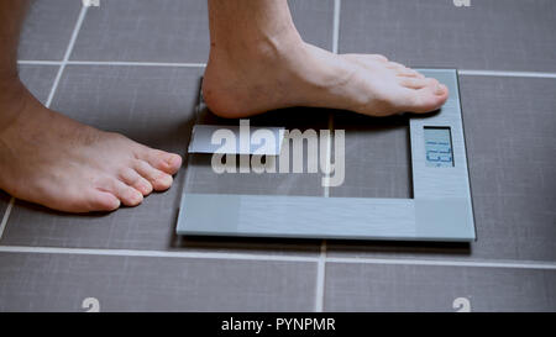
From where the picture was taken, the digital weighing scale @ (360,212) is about 89.0 centimetres away.
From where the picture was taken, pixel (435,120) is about 96.3 centimetres away.
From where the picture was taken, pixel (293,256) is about 88.4 centimetres away.
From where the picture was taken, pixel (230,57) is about 91.1 centimetres away.
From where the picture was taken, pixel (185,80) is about 102.3 centimetres away.
